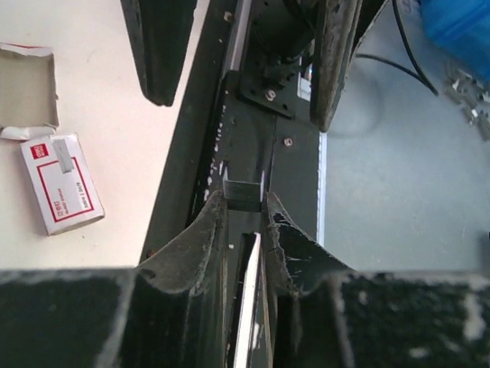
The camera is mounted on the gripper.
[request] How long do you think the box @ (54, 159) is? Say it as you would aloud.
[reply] seventy millimetres
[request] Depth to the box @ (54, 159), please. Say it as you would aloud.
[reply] two hundred seventy-five millimetres
